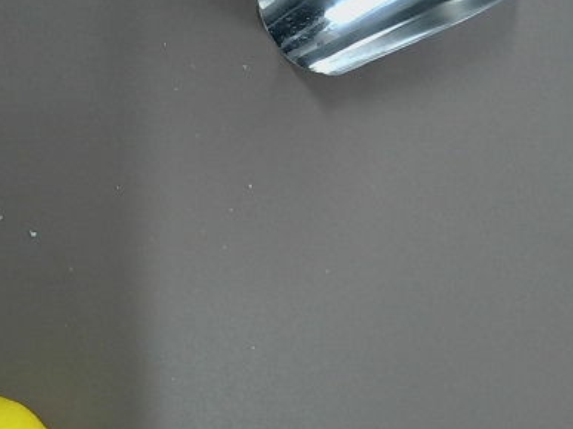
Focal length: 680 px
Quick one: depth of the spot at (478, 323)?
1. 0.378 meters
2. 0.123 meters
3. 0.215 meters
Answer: 1
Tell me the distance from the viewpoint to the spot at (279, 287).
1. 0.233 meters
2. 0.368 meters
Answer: 2
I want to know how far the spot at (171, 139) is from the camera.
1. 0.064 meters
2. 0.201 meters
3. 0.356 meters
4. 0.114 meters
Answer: 3
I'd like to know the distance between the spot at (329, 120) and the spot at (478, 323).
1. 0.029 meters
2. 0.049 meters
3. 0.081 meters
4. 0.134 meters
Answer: 4
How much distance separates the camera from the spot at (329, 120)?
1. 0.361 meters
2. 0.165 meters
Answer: 1
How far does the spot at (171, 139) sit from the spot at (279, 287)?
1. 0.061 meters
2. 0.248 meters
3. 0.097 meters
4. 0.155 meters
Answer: 3
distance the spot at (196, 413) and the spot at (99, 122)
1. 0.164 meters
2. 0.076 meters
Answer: 1
